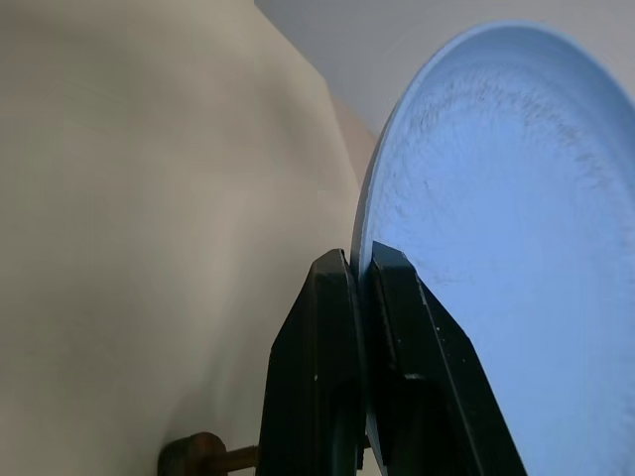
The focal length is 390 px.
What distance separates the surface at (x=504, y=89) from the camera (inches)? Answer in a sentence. Along the camera's viewing axis, the surface at (x=504, y=89) is 5.8 inches out.
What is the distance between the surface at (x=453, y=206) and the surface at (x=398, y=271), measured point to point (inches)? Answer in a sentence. The 3D distance between the surface at (x=453, y=206) and the surface at (x=398, y=271) comes to 2.5 inches.
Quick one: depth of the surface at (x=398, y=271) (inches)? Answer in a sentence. The depth of the surface at (x=398, y=271) is 3.0 inches.
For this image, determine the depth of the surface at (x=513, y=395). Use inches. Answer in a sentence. By my estimate, the surface at (x=513, y=395) is 5.0 inches from the camera.
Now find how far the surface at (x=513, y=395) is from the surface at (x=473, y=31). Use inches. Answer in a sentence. In the real scene, the surface at (x=473, y=31) and the surface at (x=513, y=395) are separated by 4.7 inches, point to point.
